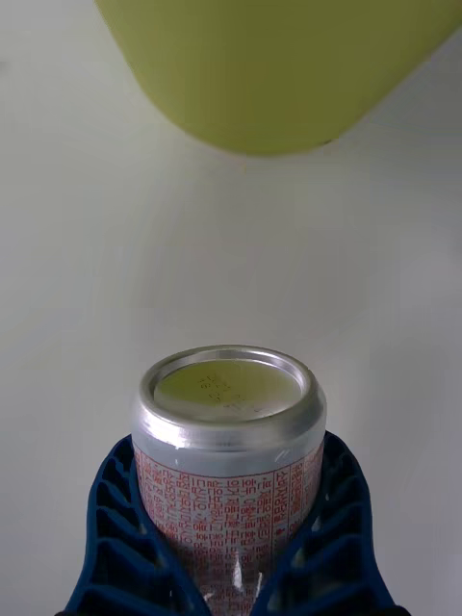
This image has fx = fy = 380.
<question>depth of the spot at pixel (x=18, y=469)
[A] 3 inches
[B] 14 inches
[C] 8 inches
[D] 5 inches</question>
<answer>C</answer>
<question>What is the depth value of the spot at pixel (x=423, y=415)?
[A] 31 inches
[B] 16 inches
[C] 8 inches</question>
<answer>C</answer>
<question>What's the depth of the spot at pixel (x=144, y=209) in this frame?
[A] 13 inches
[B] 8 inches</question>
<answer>B</answer>
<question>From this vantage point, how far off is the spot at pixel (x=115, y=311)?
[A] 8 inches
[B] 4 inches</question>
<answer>A</answer>
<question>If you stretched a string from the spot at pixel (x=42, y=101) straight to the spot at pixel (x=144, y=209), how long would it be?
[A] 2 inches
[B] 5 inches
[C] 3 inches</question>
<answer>C</answer>
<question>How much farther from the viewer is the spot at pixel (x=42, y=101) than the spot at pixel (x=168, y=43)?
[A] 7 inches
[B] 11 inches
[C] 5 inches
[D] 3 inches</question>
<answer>D</answer>
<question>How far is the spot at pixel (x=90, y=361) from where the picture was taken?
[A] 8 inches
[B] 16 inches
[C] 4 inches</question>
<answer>A</answer>
